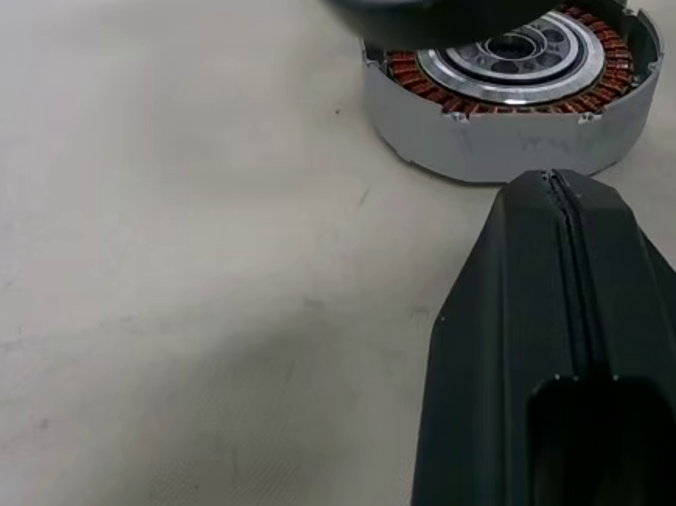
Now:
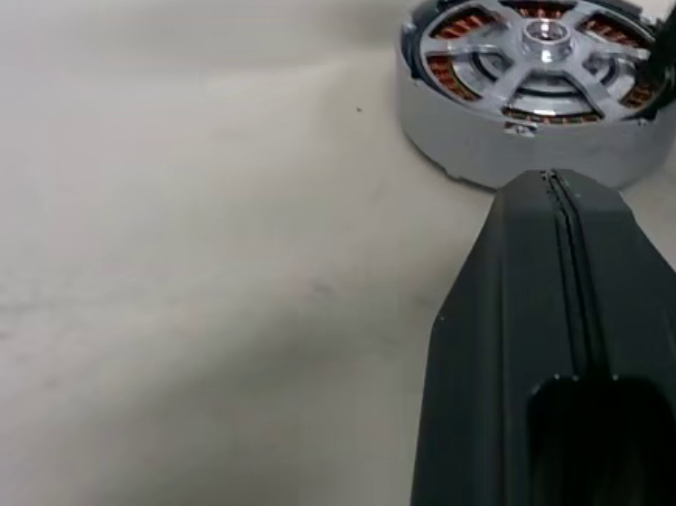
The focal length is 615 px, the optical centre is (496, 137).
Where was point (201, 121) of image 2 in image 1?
[181, 90]
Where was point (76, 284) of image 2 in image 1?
[29, 233]
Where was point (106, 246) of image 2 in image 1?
[65, 200]
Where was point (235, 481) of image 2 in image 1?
[122, 431]
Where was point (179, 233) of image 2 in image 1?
[133, 193]
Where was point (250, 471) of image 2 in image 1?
[138, 422]
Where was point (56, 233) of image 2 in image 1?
[24, 185]
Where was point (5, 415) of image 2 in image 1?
out of view
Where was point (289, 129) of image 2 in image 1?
[262, 102]
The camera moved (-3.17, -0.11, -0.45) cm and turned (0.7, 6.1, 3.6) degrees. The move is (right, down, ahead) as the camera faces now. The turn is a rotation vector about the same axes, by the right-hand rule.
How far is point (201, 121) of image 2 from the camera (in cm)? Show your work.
In image 1: (181, 90)
Lens distortion: small
With the camera's turn undone = (181, 90) rotated by (-0.7, -6.1, -3.6) degrees = (91, 118)
Disparity in x = 91 - 201 = -110 px
Pixels from centre = 91 - 496 = -405 px
Depth = (focal length * move right - pixels from centre * move ahead) / disparity = (615 * (-3.17) - (-405) * (-0.45)) / (-110) = (-1949.55 - 182.25) / (-110) = -2131.8 / (-110) = 19.4 cm
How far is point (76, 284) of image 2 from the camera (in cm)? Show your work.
In image 1: (29, 233)
Lens distortion: too large to triangulate
Depth by eye ~ 14.3 cm
